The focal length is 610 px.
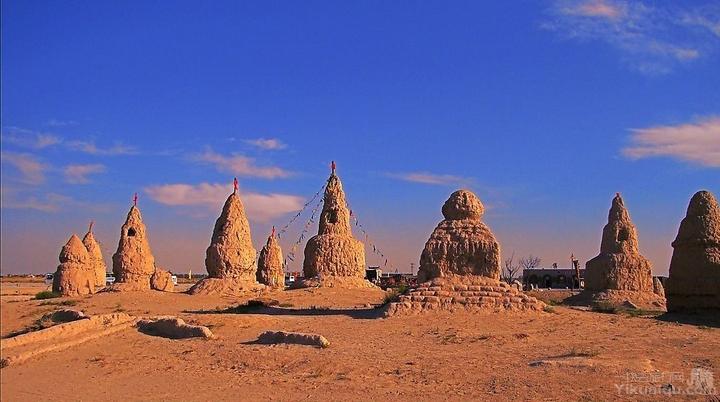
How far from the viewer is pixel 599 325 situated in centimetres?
1280

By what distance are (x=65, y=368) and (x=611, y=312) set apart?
13523 millimetres

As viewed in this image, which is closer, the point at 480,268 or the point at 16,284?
the point at 480,268

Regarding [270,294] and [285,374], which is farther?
[270,294]

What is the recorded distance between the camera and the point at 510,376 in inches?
301

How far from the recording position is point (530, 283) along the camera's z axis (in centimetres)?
5088

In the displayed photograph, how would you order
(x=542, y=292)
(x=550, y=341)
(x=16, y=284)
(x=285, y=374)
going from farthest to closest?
(x=16, y=284)
(x=542, y=292)
(x=550, y=341)
(x=285, y=374)

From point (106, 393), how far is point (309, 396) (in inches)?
109

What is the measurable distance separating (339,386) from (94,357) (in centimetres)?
497

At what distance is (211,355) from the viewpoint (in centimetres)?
980

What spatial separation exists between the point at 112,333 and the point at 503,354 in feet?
25.1

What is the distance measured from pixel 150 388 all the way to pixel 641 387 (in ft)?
19.6

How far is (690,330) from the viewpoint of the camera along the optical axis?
40.4 feet

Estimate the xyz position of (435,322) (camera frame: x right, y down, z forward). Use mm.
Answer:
(1599, 2573, 13008)

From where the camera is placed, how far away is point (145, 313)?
1747 centimetres

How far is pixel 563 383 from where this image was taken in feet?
23.4

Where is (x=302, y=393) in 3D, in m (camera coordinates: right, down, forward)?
(-0.68, 2.29, 7.30)

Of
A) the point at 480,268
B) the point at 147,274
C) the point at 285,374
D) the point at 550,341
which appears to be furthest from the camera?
the point at 147,274

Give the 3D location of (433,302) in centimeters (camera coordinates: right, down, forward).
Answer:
(170, 235, 1424)

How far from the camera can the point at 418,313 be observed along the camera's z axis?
13953 mm

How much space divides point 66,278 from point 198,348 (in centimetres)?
1535

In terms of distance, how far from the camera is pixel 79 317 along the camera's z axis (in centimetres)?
1382

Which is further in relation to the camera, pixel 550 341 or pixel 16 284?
pixel 16 284
